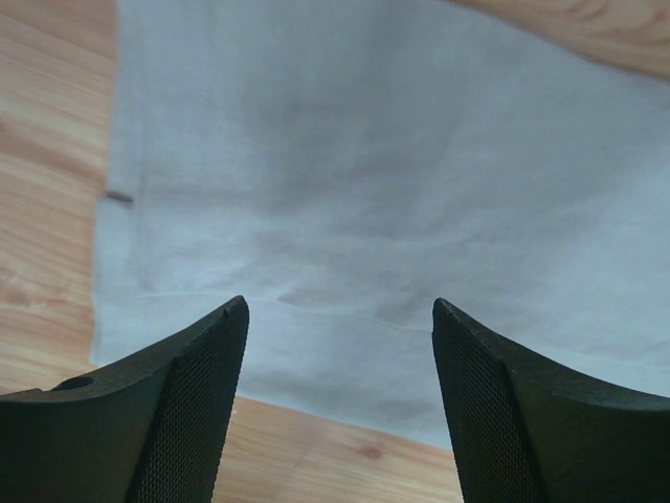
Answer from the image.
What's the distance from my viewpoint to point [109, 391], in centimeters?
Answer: Approx. 7 centimeters
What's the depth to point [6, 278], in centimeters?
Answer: Approx. 20 centimeters
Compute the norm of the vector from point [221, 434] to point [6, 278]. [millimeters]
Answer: Approx. 163 millimeters
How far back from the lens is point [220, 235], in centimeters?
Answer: Approx. 19 centimeters
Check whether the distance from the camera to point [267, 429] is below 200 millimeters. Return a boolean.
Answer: False
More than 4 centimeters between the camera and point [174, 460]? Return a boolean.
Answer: True
